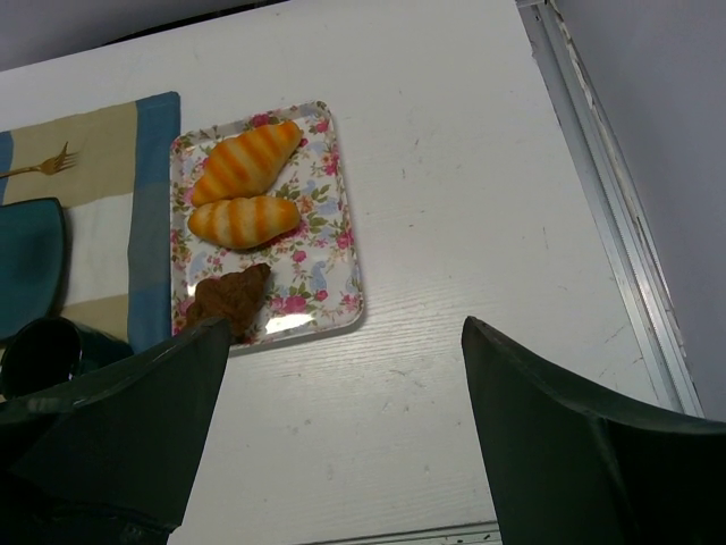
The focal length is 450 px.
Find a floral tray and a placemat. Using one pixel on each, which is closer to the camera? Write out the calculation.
Floral tray: at (313, 288), depth ≈ 48.6 cm
Placemat: at (111, 195), depth ≈ 57.1 cm
Comparison: 48.6 < 57.1
Closer to the camera: floral tray
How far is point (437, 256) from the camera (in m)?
0.480
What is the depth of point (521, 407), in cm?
10.0
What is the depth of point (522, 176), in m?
0.496
